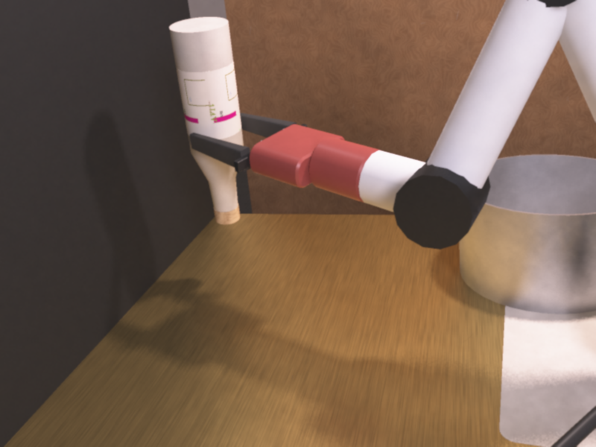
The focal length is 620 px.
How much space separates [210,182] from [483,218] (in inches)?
12.07

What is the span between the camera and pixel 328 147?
1.887 feet

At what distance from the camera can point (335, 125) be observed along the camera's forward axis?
1134 mm

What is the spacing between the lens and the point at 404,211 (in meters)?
0.511

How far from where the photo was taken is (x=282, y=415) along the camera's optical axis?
552 millimetres

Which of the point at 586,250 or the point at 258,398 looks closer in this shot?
the point at 258,398

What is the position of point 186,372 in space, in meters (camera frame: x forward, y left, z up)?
(0.623, 0.112, -0.151)

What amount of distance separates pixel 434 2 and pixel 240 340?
0.661 metres

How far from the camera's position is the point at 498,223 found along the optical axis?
64.9cm

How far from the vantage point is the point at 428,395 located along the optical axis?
21.97 inches

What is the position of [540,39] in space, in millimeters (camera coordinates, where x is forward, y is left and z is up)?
(468, -184, 140)

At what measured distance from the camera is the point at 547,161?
785mm

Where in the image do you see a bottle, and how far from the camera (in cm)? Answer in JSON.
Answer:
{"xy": [210, 101], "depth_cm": 64.2}

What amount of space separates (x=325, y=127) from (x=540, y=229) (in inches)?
22.85

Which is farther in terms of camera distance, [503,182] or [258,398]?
[503,182]

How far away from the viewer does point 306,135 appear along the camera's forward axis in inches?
24.43

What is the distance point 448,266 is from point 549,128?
41.6cm

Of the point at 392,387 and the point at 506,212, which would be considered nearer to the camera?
the point at 392,387
